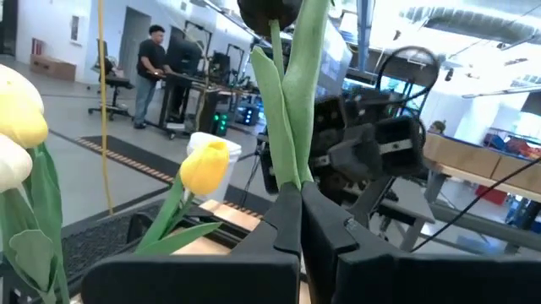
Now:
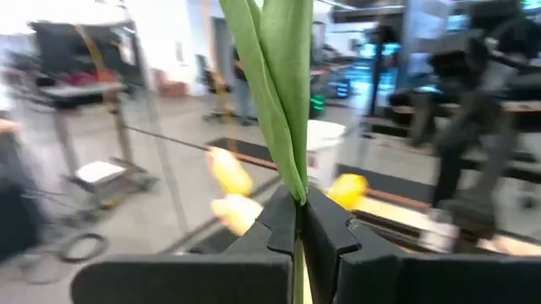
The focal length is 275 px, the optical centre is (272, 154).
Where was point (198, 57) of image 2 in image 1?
[101, 42]
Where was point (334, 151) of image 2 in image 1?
[231, 169]
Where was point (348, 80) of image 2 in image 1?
[257, 110]
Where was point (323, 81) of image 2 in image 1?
[232, 103]
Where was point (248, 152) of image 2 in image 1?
[135, 157]
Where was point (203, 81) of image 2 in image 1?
[98, 69]
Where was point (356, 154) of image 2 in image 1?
[247, 177]
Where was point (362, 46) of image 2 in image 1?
hidden
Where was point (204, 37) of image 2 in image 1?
[111, 22]
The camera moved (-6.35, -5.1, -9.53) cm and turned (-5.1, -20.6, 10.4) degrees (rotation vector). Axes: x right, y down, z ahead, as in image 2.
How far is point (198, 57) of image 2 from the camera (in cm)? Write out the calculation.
Match in image 1: (101, 42)
Lens distortion: small
Without the rotation = (101, 42) rotated by (5.1, 20.6, -10.4) degrees = (197, 53)
Shift in y = 53 - 57 = -4 px, too small to triangulate
Estimated depth ≈ 560.3 cm
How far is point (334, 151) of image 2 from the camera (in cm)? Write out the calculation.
Match in image 1: (231, 169)
Lens distortion: small
Without the rotation = (231, 169) rotated by (5.1, 20.6, -10.4) degrees = (332, 143)
Shift in y = 143 - 151 = -8 px, too small to triangulate
Estimated depth ≈ 245.2 cm
